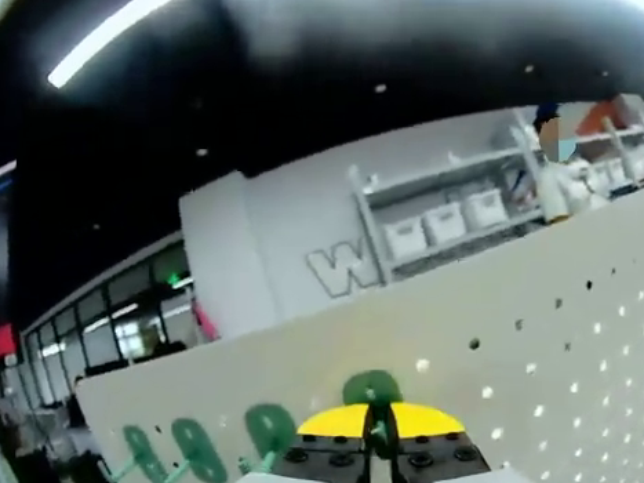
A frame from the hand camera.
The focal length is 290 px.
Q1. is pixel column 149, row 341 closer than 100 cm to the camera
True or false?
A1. False

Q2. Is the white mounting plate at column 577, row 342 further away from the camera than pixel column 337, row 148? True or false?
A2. False

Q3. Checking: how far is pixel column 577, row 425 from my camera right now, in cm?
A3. 9.1 cm

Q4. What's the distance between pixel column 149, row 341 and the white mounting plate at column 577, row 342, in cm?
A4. 427.1 cm

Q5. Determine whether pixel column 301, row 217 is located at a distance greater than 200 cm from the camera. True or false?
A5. True

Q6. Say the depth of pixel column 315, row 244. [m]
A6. 2.743 m

